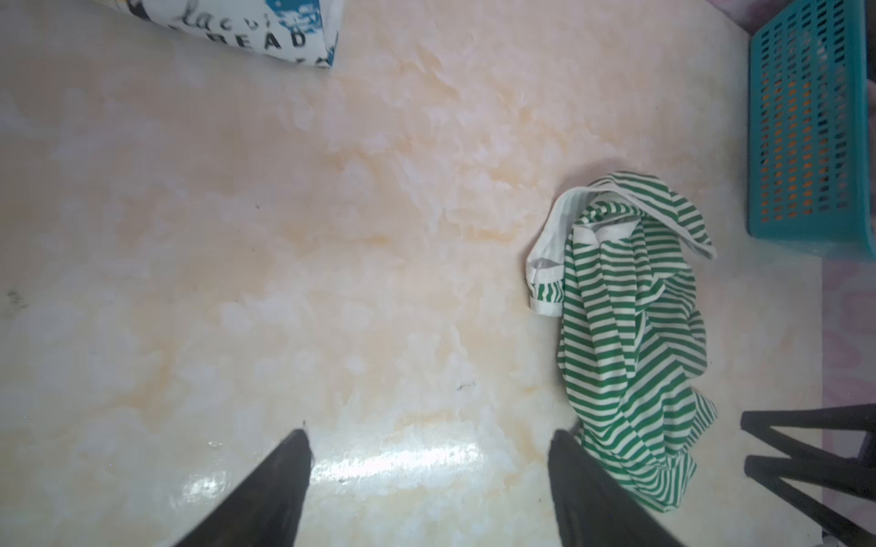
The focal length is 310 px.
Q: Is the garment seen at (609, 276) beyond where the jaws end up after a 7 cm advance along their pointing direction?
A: Yes
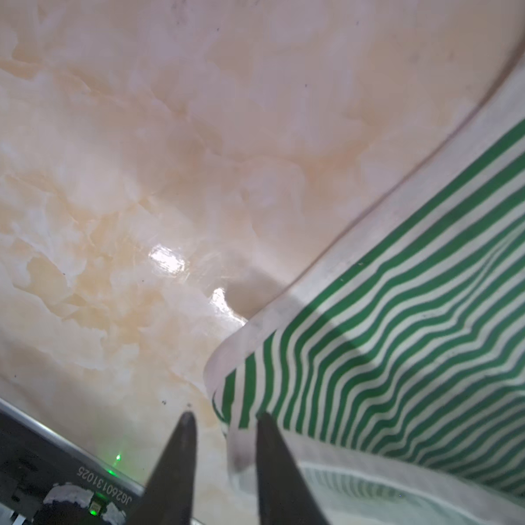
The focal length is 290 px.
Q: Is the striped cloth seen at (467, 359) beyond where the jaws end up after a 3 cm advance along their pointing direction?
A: Yes
